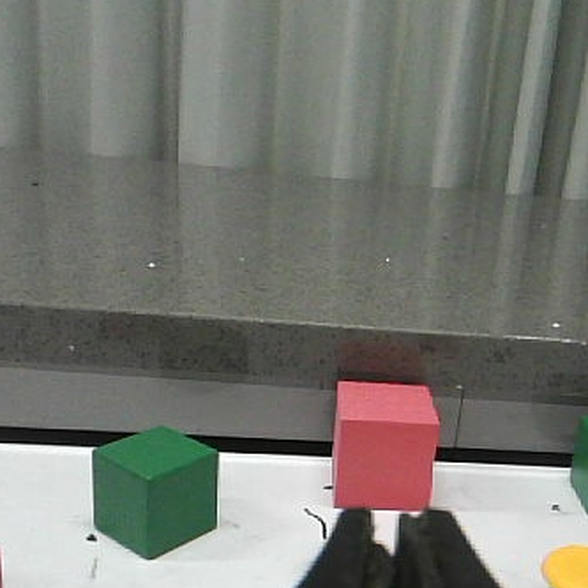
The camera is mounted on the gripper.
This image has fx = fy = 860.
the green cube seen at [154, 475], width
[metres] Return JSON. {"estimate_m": 0.064}
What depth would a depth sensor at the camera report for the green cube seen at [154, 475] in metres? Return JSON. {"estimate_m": 0.448}
